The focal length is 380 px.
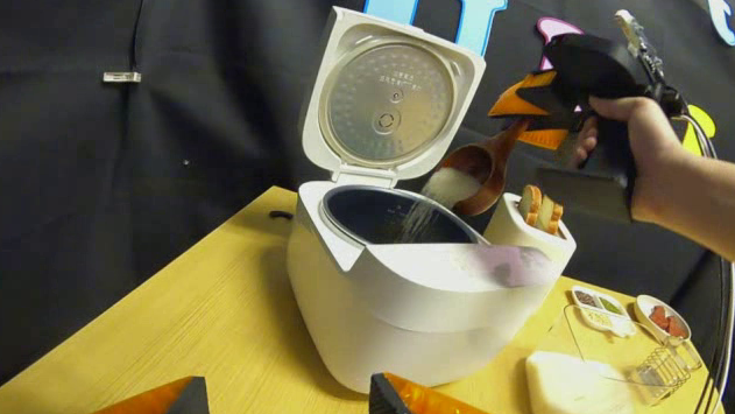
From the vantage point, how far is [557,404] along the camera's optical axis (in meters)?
0.354

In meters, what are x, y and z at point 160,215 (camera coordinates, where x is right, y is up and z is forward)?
(-0.532, -0.023, 0.856)

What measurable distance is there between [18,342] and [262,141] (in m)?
0.850

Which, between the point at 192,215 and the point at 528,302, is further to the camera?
the point at 192,215

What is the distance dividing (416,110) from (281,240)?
13.27 inches

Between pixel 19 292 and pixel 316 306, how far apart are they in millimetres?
730

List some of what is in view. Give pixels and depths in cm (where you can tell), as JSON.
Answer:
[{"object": "white rice cooker", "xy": [404, 299], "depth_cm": 27.9}, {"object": "brown wooden spoon", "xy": [479, 168]}]

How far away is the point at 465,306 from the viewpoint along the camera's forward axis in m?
0.290

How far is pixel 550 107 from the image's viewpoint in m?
0.327

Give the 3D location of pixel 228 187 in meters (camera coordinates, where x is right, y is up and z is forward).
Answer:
(-0.341, 0.057, 0.876)

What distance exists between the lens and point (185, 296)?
42.2cm

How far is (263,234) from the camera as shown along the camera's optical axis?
0.637 meters

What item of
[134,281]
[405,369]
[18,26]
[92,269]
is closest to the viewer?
[405,369]

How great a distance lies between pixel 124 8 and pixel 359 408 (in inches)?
37.18

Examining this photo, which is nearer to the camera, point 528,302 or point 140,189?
point 528,302

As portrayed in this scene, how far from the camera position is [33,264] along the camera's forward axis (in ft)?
1.866

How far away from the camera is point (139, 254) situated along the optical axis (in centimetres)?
85.6

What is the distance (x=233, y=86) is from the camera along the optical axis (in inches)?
30.99
